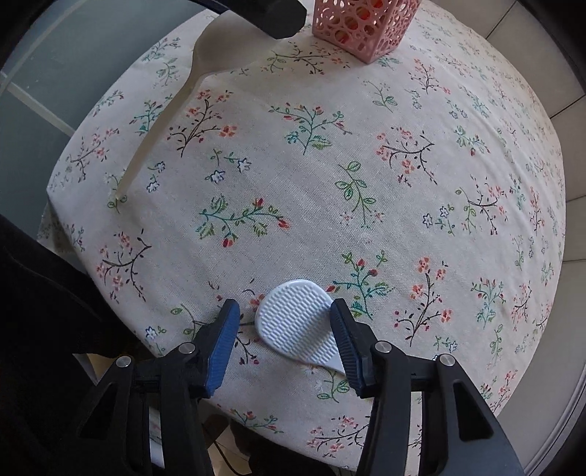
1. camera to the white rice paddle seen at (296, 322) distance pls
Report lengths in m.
0.124
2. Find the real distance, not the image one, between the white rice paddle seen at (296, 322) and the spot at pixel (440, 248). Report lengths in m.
0.109
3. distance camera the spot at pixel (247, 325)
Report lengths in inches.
4.9
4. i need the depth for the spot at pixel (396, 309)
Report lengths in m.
0.126
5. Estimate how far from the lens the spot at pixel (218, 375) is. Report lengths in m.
0.074
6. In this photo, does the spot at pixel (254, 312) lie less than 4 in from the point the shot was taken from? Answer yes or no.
No.
